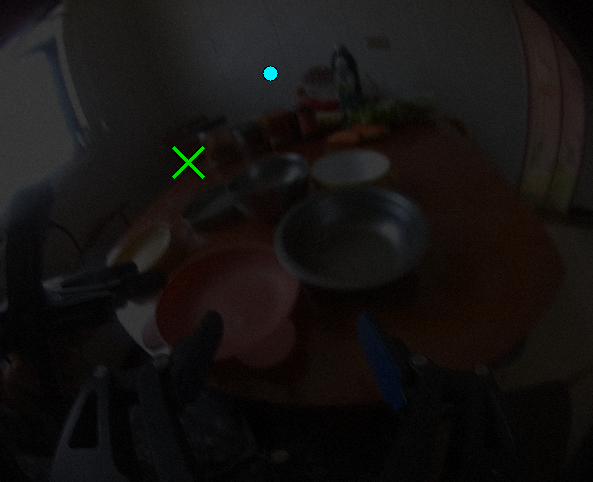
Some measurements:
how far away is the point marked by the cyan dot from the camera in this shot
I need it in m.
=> 1.014 m, roughly.
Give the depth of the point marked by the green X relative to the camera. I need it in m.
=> The camera is 1.153 m from the point marked by the green X.
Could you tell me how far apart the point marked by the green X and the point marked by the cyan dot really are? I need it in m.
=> ~0.708 m
